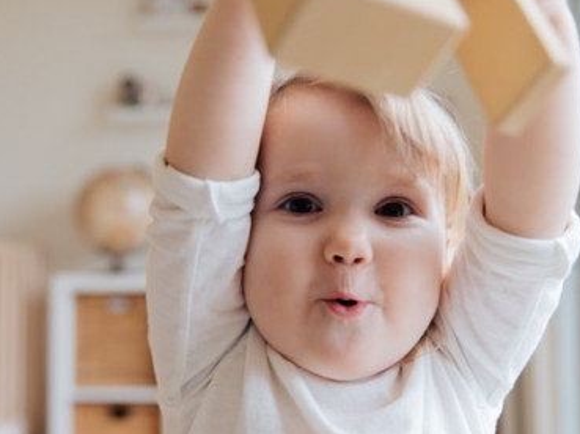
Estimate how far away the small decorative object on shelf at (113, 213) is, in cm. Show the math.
Edges: (113, 167), (113, 272)
Physical size ≈ 28.0 cm
Size in the image = 272 − 167 = 105 px
Focal length ≈ 970 px
Distance from the camera = focal length × physical size / size in the image = 970 × 28.0 / 105 = 258.7 cm
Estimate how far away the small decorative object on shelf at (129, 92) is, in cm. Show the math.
Edges: (130, 74), (130, 106)
Physical size ≈ 9.3 cm
Size in the image = 106 − 74 = 32 px
Distance from the camera = focal length × physical size / size in the image = 970 × 9.3 / 32 = 281.9 cm
